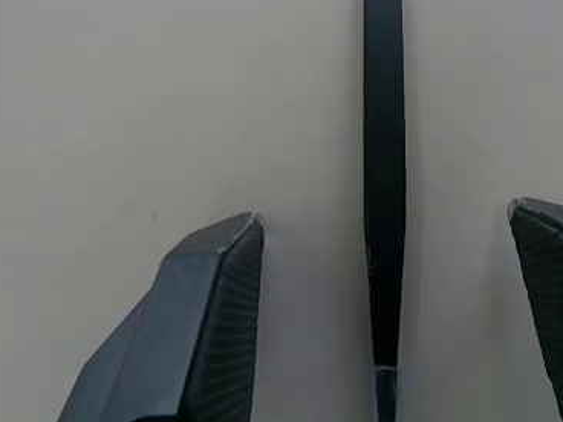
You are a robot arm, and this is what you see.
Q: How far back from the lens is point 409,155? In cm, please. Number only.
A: 12
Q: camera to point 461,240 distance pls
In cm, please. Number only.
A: 11
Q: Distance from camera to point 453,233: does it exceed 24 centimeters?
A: no
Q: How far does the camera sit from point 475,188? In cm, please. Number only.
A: 12
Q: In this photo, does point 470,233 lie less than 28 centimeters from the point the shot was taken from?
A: yes
